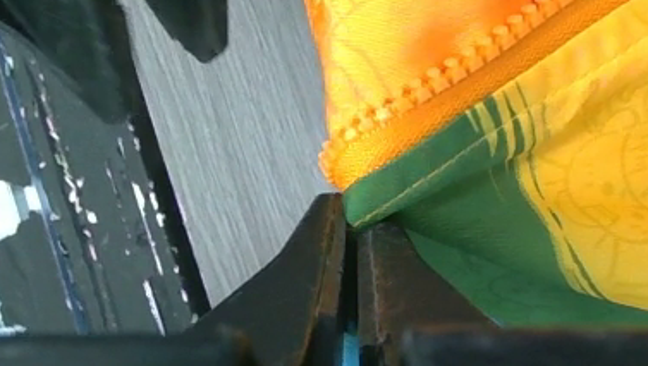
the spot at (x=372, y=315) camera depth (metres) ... 0.09
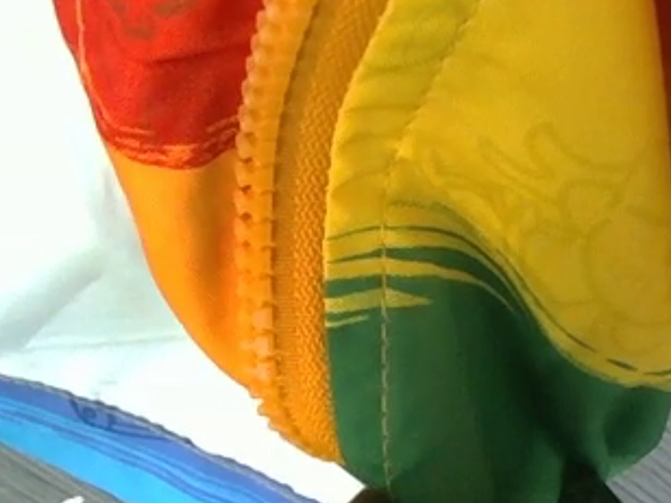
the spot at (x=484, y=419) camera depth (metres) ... 0.11
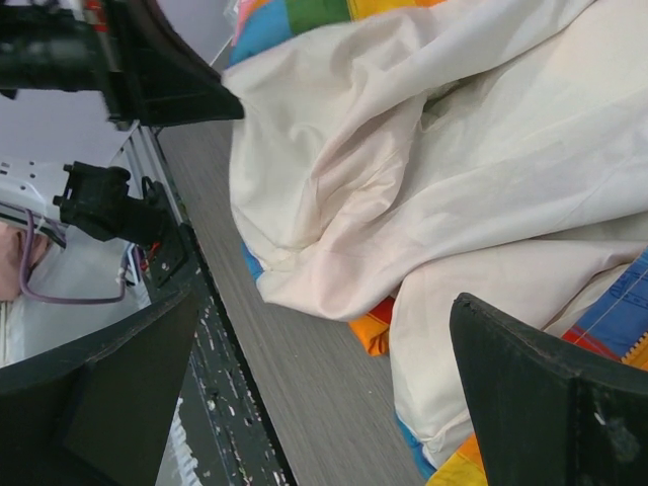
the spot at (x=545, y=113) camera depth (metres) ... 0.31
